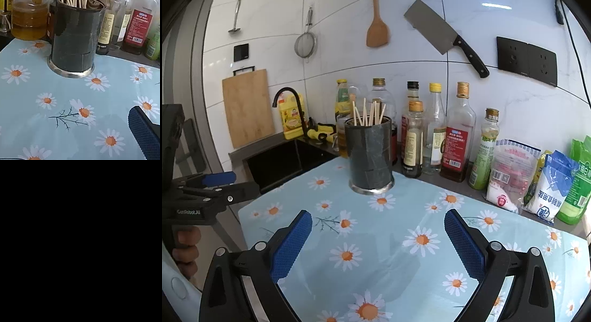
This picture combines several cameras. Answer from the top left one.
**Question:** which is deeper the daisy-print mat at 61,141 or the dark cylindrical utensil holder at 74,39
**Answer:** The dark cylindrical utensil holder.

**Question:** distance from camera to pixel 15,65 in mm?
**Answer:** 375 mm.

**Question:** Relative to pixel 138,158, how far back does pixel 96,102 sit in mm?
**Answer:** 83 mm.

**Question:** Pick the nearer of pixel 18,154 and pixel 44,112.
**Answer:** Pixel 18,154.

**Question:** Depth to pixel 61,133, please. [mm]
**Answer:** 272 mm.

